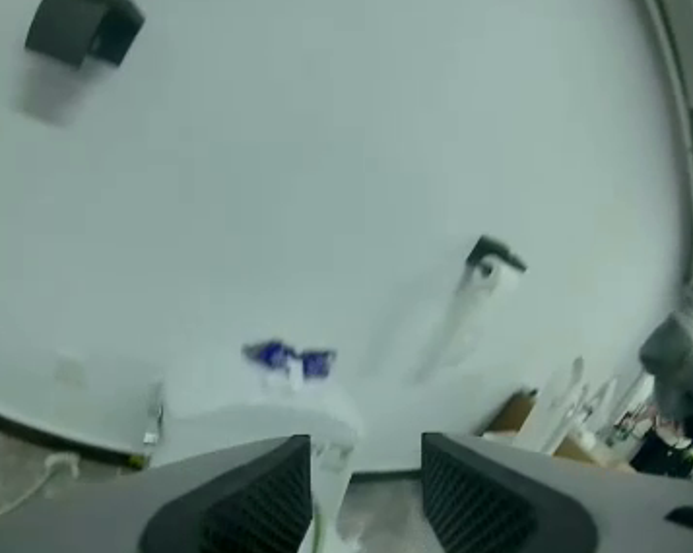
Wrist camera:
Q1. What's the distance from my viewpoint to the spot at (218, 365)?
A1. 458 millimetres

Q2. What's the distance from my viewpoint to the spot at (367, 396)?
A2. 908 millimetres

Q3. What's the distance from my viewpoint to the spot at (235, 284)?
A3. 637 millimetres

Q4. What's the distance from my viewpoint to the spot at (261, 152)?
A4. 556 millimetres

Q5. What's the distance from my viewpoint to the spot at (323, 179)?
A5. 620 millimetres

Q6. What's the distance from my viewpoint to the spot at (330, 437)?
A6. 491 millimetres

